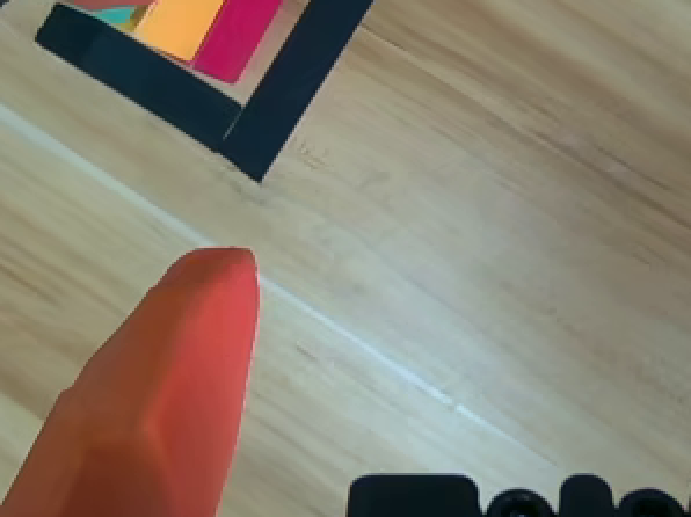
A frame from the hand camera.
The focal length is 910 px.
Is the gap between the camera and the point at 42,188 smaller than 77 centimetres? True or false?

True

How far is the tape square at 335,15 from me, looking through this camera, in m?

Around 0.327 metres

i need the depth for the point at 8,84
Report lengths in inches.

Around 14.1 inches

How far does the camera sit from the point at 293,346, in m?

Around 0.336 metres

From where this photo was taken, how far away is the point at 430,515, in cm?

Around 7.9 centimetres

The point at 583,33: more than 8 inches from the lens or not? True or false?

True

